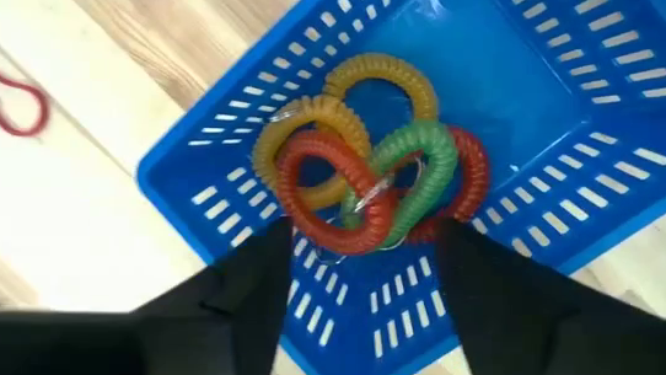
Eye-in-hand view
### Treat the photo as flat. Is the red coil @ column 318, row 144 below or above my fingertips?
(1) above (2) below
(1) above

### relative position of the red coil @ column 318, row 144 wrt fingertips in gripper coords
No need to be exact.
Left: 0.01 meters, up: 0.01 meters, forward: 0.05 meters.

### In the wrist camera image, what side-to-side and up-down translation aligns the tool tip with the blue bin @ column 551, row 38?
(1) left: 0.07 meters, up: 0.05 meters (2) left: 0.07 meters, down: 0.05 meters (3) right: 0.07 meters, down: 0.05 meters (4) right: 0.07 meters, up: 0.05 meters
(4) right: 0.07 meters, up: 0.05 meters

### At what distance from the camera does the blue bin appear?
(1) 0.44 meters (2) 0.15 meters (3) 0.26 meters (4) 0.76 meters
(2) 0.15 meters

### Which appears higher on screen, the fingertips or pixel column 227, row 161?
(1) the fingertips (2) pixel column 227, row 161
(2) pixel column 227, row 161

